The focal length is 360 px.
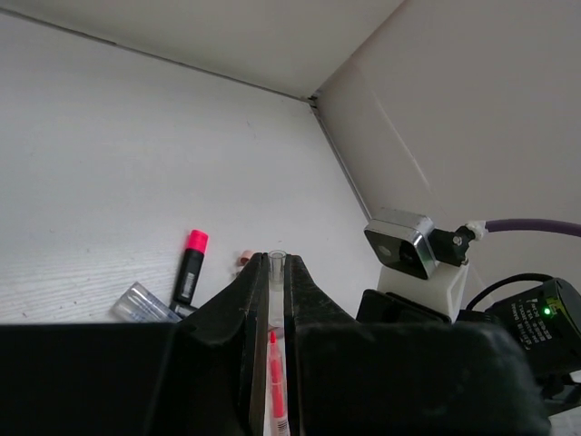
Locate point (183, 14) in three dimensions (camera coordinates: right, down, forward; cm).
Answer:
(-19.0, -36.3, 61.1)

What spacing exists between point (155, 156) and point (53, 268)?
22.2cm

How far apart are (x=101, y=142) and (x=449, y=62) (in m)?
0.692

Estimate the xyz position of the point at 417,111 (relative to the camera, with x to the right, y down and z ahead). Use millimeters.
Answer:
(284, -257, 811)

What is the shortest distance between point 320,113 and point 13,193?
30.92 inches

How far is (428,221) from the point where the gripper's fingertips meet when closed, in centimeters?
11.5

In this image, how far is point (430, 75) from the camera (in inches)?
30.67

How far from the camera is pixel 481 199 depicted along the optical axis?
734mm

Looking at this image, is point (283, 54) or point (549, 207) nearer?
point (549, 207)

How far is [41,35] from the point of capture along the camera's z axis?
1.635 feet

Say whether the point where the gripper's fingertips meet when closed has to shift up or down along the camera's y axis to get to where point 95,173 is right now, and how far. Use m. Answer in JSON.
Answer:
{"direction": "up", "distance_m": 0.079}

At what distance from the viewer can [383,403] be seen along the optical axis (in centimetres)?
3.0

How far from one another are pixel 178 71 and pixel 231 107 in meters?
0.117

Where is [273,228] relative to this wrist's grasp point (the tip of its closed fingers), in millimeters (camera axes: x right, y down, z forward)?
(-28, -7, 469)

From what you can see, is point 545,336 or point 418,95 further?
point 418,95

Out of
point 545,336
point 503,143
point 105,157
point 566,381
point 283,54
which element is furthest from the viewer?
point 283,54

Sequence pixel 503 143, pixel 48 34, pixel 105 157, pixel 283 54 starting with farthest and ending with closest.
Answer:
pixel 283 54
pixel 503 143
pixel 48 34
pixel 105 157

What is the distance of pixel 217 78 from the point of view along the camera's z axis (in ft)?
2.409

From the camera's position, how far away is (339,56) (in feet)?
2.845

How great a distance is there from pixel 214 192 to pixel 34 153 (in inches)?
9.44

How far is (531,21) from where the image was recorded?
0.642 metres

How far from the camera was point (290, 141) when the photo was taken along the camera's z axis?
79.8 cm

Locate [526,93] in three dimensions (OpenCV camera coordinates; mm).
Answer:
(439, -244, 659)

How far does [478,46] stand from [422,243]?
679 millimetres

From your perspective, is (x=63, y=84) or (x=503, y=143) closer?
(x=63, y=84)

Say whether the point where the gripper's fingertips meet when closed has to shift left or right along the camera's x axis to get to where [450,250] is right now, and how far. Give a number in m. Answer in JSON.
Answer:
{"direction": "right", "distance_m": 0.102}

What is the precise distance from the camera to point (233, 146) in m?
0.658
